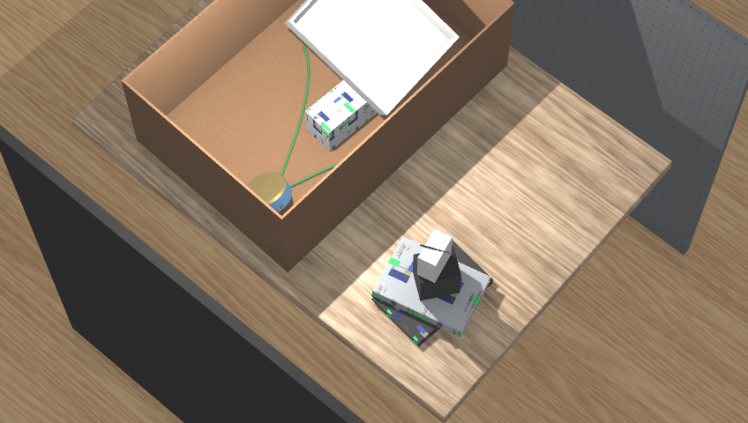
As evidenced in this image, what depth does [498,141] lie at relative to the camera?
3.332 metres

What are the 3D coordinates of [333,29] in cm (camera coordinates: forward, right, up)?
(326.6, -7.4, 33.6)

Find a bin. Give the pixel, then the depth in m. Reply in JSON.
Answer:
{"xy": [374, 43], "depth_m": 3.281}

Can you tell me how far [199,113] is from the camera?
132.20 inches

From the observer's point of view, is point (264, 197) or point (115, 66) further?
point (115, 66)

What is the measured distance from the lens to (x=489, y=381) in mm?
3930

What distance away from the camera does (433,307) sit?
313.9cm

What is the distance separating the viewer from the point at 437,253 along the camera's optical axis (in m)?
3.024

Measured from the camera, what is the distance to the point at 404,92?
3218 mm

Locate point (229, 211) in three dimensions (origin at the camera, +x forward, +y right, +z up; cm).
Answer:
(321.1, -26.1, 0.1)

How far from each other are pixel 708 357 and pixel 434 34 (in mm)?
1122

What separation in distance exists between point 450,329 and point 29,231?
1.353 m

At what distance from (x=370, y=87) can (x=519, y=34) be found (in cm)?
66.3

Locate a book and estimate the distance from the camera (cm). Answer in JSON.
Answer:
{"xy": [434, 309], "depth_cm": 313.7}

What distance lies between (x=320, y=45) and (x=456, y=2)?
28.9 centimetres

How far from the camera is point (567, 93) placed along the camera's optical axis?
11.079 feet

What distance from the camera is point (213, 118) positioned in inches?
132.00

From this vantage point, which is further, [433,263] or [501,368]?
[501,368]
